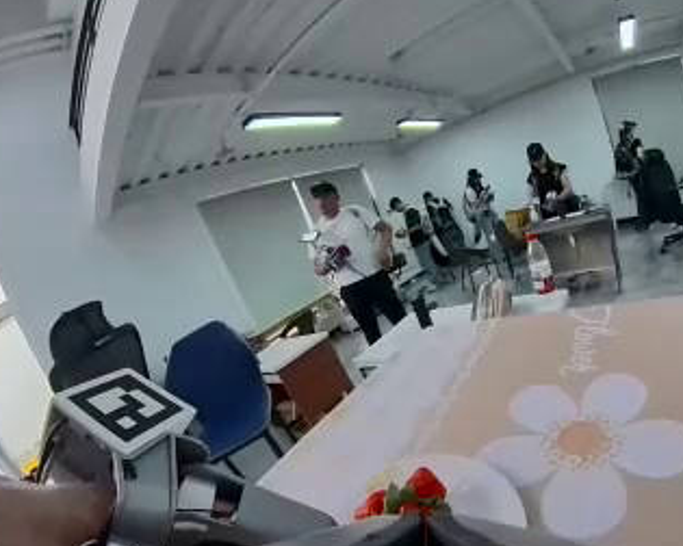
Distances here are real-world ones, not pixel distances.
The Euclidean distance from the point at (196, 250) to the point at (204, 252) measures 0.1 m.
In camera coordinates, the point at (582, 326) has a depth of 0.3 m.
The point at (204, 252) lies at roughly 4.2 m from the camera.
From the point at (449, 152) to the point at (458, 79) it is 1.3 m.
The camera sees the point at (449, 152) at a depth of 5.4 m.
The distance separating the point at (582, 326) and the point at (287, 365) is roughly 1.6 m.
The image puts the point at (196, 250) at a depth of 4.2 m.
